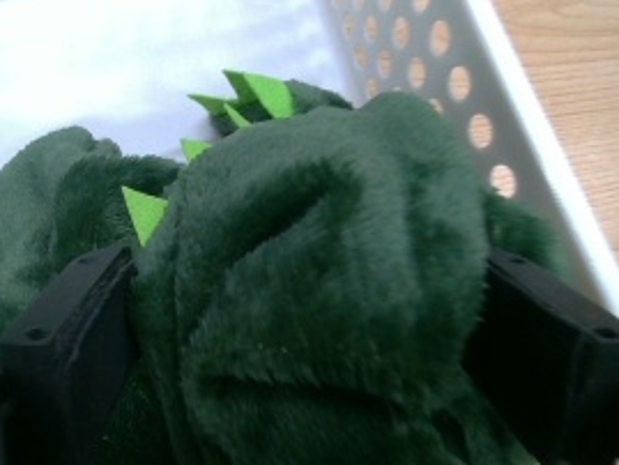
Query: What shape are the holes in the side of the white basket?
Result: The holes are round or oval.
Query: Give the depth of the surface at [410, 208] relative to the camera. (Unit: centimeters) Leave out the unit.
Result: 8.6
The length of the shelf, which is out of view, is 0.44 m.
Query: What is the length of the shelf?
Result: 0.44 m
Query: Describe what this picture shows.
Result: A dark green plush toy with bright green spikes sits between two black gripper fingers in a white basket with holes in its side, with a wooden surface beyond it.
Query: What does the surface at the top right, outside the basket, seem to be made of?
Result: Light-coloured wood
